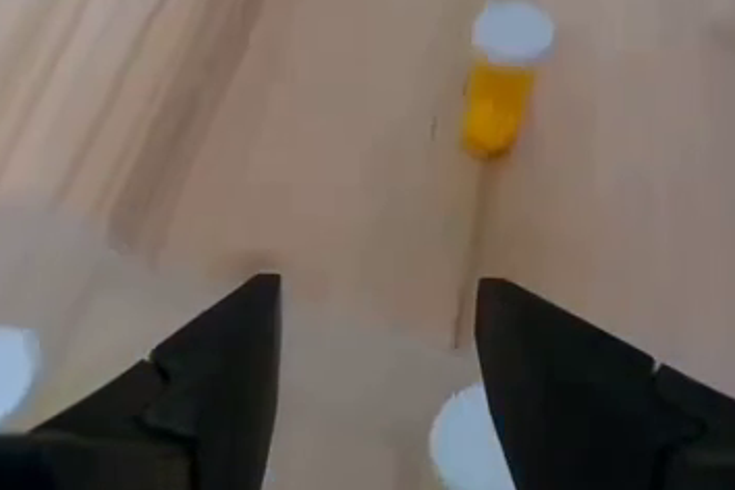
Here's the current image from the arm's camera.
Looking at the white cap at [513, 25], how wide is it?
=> around 2.6 centimetres
